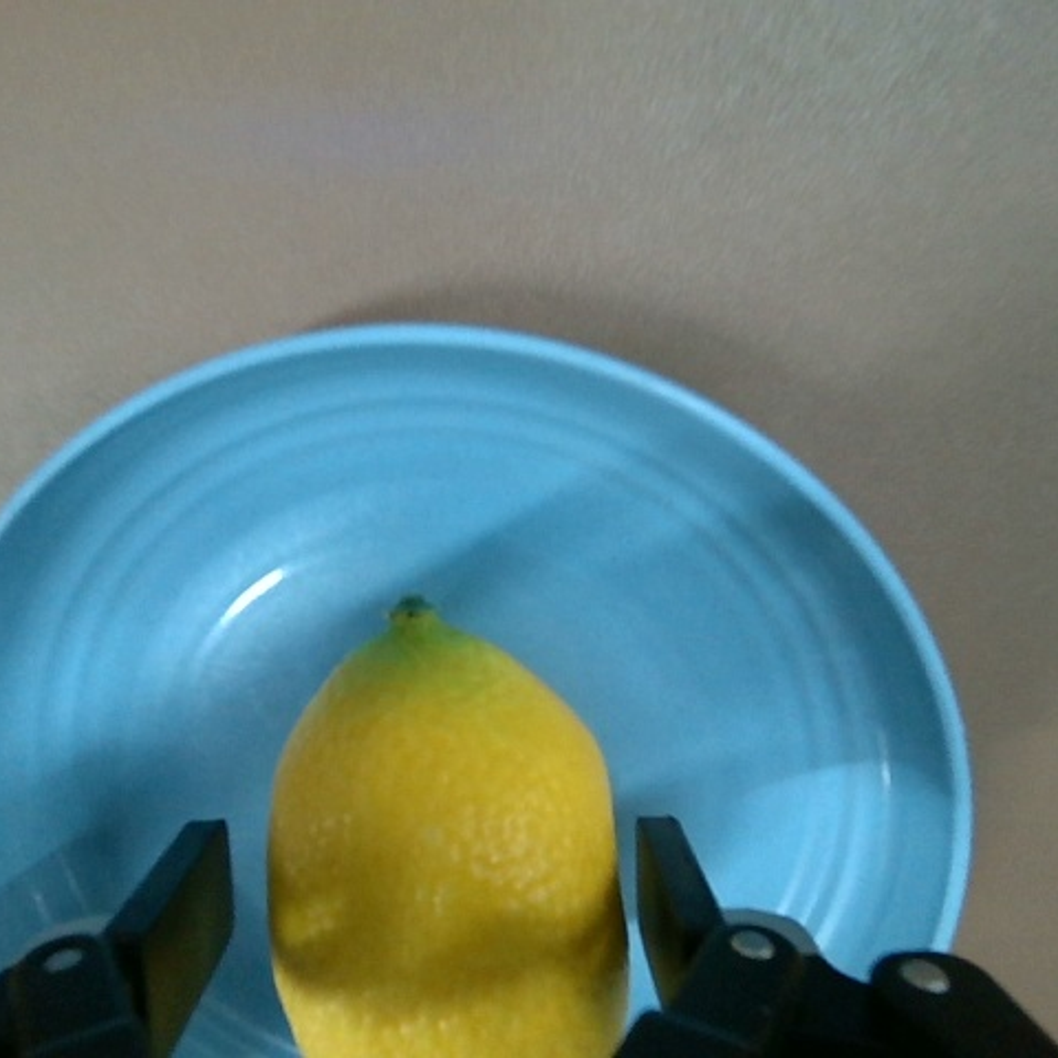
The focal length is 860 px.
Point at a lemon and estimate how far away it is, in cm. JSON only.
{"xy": [444, 836], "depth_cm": 12.5}
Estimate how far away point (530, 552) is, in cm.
16.4
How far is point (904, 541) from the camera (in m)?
0.169
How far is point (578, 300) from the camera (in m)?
0.160
